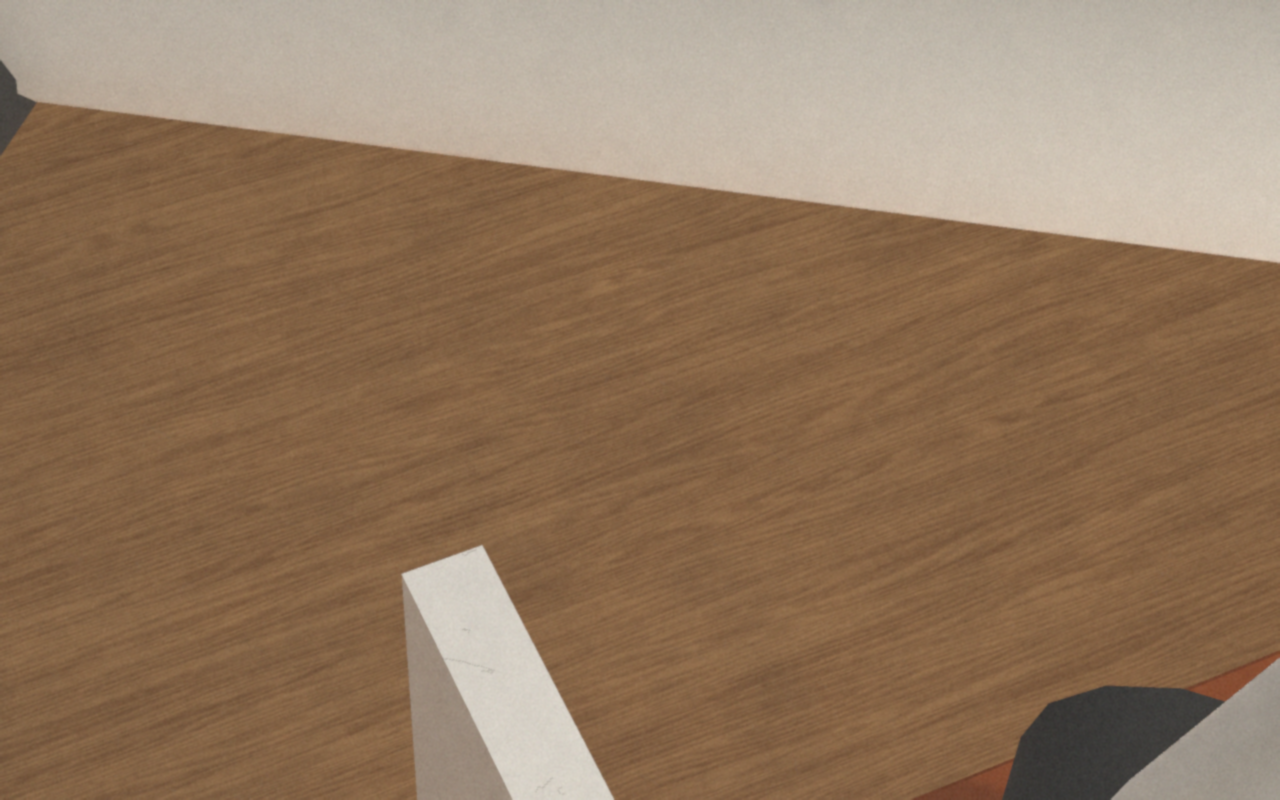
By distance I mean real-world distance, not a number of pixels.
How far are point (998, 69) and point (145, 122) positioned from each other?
158.8 cm

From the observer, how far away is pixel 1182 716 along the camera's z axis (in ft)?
2.166

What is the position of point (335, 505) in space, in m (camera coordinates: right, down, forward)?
(-0.196, 0.068, 1.757)

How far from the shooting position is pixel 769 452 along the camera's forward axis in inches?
70.60

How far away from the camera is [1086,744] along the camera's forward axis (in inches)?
26.19

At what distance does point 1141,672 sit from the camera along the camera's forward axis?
66.77 inches

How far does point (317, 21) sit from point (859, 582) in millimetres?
1279

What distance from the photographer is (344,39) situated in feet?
1.577

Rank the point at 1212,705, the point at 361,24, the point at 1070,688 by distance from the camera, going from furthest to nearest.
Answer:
1. the point at 1070,688
2. the point at 1212,705
3. the point at 361,24

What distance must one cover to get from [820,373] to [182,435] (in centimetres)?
42.6

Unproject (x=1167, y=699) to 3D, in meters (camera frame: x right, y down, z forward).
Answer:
(0.128, 0.073, 0.665)

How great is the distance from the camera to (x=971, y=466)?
70.52 inches

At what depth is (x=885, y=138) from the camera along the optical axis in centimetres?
44.8

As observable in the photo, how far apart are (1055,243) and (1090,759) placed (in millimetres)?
1282

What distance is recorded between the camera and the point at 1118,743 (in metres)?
0.661

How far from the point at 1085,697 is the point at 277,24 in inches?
11.67

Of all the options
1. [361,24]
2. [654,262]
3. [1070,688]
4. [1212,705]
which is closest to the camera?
[361,24]

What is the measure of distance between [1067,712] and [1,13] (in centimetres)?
32.0

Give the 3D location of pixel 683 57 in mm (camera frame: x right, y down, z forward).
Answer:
(7, -57, 455)

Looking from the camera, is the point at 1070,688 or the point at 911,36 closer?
the point at 911,36

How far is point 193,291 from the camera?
6.115 ft

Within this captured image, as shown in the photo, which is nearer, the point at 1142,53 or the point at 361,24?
the point at 1142,53

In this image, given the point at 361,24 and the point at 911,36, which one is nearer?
the point at 911,36
